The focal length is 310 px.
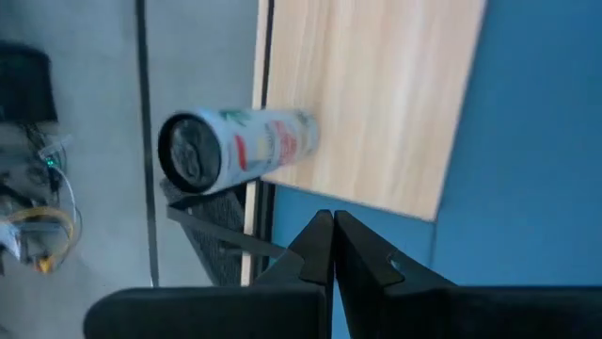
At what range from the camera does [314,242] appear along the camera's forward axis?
0.259ft

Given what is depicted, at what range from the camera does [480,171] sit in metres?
0.300

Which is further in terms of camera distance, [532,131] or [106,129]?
[106,129]

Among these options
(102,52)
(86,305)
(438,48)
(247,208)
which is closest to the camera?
(438,48)

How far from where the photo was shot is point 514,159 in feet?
0.936

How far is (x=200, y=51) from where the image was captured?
1.354 m

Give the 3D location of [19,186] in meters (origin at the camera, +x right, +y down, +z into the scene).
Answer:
(-2.146, 0.107, 2.270)

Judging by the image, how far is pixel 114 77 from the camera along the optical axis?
1642mm

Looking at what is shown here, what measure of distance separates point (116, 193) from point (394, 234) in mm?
1916

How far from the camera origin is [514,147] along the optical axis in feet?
0.930

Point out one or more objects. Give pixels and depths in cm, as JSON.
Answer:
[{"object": "white can", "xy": [235, 151], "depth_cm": 18.1}]

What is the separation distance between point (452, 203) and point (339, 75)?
177 millimetres

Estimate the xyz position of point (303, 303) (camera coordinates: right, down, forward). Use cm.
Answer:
(0.0, 1.5, 3.5)

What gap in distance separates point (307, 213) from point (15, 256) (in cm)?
320.6

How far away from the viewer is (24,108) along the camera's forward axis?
6.080 feet

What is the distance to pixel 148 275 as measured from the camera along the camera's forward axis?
5.998ft

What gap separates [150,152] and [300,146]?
62.29 inches

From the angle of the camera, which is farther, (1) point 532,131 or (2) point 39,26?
(2) point 39,26
